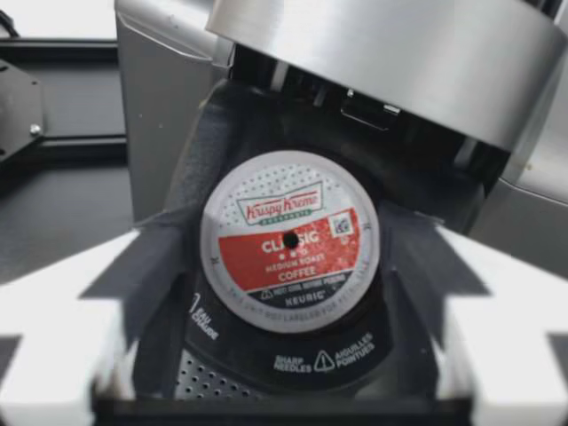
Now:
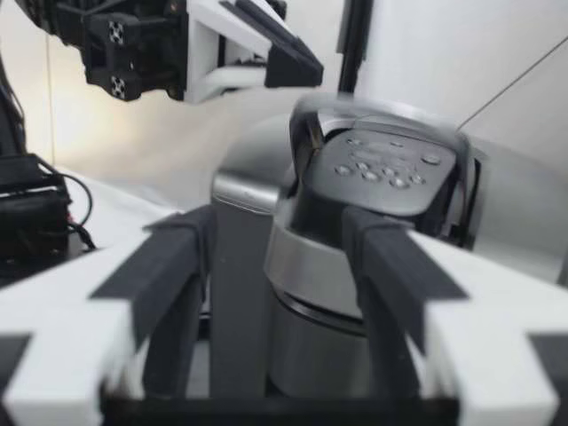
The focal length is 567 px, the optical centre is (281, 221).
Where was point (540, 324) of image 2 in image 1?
on the gripper
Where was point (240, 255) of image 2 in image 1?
[165, 114]
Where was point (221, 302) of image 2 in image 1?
[142, 172]
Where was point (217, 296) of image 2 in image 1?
[137, 164]
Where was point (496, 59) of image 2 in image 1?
out of view
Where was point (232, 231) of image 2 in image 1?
[151, 77]
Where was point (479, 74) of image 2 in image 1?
out of view
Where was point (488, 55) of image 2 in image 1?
out of view
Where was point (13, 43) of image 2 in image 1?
out of view
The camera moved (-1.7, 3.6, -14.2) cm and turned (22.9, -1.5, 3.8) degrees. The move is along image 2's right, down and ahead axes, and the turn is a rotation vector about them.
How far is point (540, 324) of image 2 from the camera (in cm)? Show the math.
Match in image 1: it moves with the camera, so can't triangulate
Estimated depth ≈ 6.5 cm
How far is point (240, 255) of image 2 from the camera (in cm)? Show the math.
Match in image 1: (165, 114)
Lens distortion: small
With the camera's turn undone = (165, 114) rotated by (-22.9, 1.5, -3.8) degrees = (180, 351)
Shift in y = 351 − 255 = 96 px
Pixels from centre = 351 − 221 = 130 px
Depth = (focal length × move down − pixels from centre × move ahead) / shift = (567 × 3.6 − 130 × (-14.2)) / 96 = (2041.2 − (-1846)) / 96 = 3887.2 / 96 = 40.5 cm
